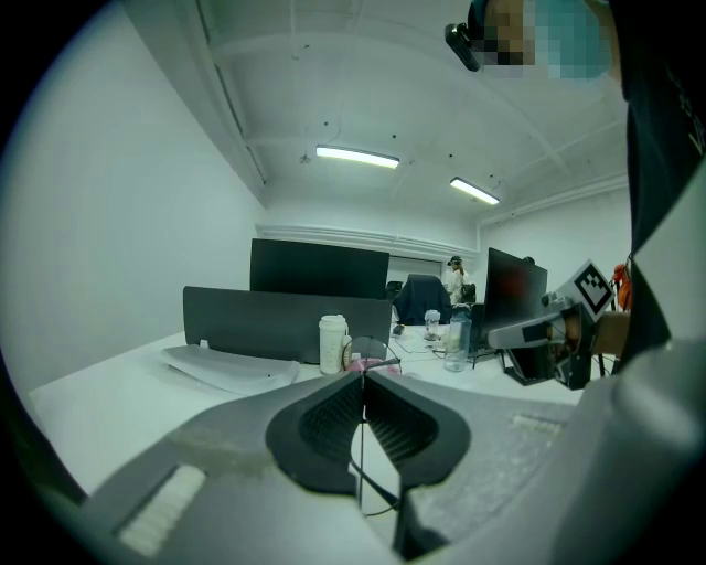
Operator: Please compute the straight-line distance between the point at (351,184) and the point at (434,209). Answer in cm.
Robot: The point at (351,184) and the point at (434,209) are 196.5 cm apart.
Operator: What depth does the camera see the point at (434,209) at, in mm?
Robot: Along the camera's viewing axis, the point at (434,209) is 3476 mm out.
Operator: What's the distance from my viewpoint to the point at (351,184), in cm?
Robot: The point at (351,184) is at a depth of 326.0 cm.
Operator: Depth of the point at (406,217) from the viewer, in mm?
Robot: The range from the camera to the point at (406,217) is 3381 mm.
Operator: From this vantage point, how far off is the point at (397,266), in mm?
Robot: The camera is separated from the point at (397,266) by 3823 mm.
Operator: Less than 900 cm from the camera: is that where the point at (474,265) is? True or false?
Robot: True.
